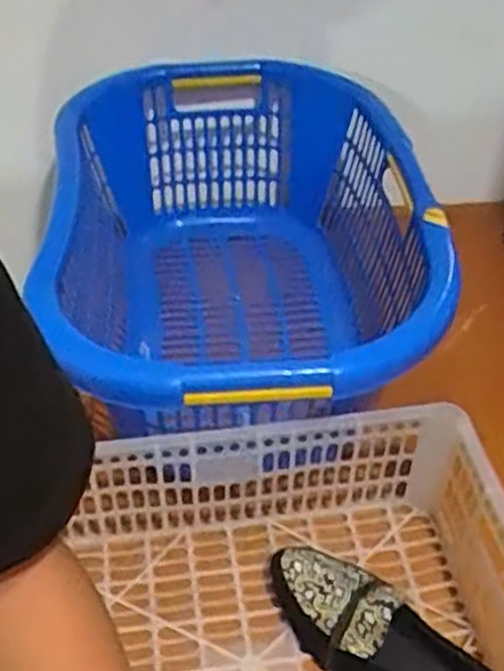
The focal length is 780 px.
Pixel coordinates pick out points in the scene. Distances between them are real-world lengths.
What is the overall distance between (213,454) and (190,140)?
0.57 meters

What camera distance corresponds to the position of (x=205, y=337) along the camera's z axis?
101.2 cm

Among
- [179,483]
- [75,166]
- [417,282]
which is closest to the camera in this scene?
[179,483]

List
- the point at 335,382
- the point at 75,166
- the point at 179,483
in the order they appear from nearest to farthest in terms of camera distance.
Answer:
the point at 335,382, the point at 179,483, the point at 75,166

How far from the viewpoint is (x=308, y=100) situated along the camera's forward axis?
106.7 centimetres

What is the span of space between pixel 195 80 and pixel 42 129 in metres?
0.33

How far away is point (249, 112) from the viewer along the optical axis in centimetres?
111.0

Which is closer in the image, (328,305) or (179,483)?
(179,483)

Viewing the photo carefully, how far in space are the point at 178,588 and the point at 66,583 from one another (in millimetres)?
328

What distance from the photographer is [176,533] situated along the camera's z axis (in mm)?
773

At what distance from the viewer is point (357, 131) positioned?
1.02 meters

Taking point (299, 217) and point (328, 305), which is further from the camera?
point (299, 217)

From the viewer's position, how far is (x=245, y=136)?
1.14 meters

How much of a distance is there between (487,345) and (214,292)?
361mm

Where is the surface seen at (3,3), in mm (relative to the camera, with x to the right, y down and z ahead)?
(-383, -511, 1201)

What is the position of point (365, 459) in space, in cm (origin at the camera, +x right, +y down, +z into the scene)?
(11.0, 12.0, 76.1)

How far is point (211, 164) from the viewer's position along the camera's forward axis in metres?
1.16

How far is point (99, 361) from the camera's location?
2.119 ft

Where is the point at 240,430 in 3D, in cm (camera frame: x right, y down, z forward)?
(-1.1, 8.6, 70.3)

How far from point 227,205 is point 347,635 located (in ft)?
2.30

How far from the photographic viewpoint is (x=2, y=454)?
1.166ft

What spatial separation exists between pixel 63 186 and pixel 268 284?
30.7 centimetres
